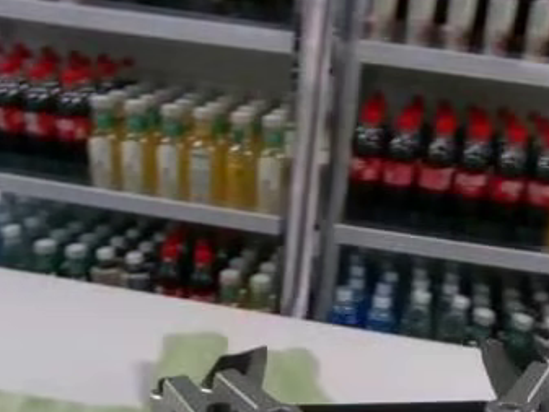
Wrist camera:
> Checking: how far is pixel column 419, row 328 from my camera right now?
Approximately 109.1 centimetres
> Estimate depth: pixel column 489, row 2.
Approximately 95.5 centimetres
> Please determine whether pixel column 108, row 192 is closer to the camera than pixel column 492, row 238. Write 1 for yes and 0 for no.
0
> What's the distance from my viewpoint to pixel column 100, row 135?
Approximately 119.6 centimetres
